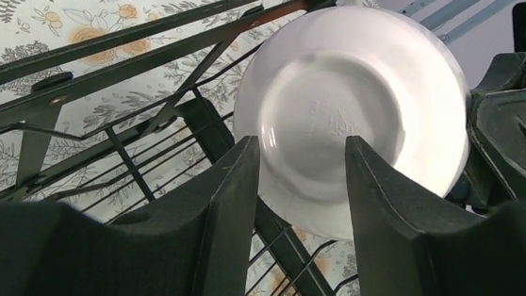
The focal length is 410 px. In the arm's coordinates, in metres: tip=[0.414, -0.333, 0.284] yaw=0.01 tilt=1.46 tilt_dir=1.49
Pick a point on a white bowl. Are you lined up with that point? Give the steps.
White bowl: at (353, 74)
Going straight down, the gripper lands at: (104, 246)
Offset right in the image ≈ 0.018 m
Offset up in the image ≈ 0.031 m
Image right, in the arm's axes = (cos(yaw), sin(yaw)) = (cos(0.01), sin(0.01)) = (1.000, 0.010)
Image up, in the arm's axes = (-sin(yaw), cos(yaw)) = (-0.010, 1.000)
Move = offset right × image right + offset up × image up = 0.018 × (1.000, 0.010) + 0.031 × (-0.010, 1.000) = (0.018, 0.031) m
New position = tip + move = (0.414, -0.333) + (0.018, 0.031) = (0.432, -0.302) m
Distance to move = √(0.018² + 0.031²) = 0.036 m
Lined up (within 0.02 m)? 0.036 ≥ 0.02, so no
